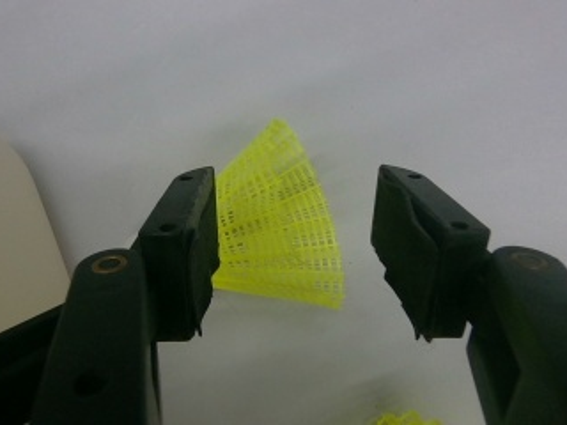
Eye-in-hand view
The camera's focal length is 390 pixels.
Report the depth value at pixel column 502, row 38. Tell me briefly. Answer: I'd say 16.4 centimeters.
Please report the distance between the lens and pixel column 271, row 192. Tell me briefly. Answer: 15.7 centimeters from the camera.
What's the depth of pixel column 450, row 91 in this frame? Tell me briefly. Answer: The depth is 16.3 centimeters.
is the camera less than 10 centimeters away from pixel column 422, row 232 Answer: yes
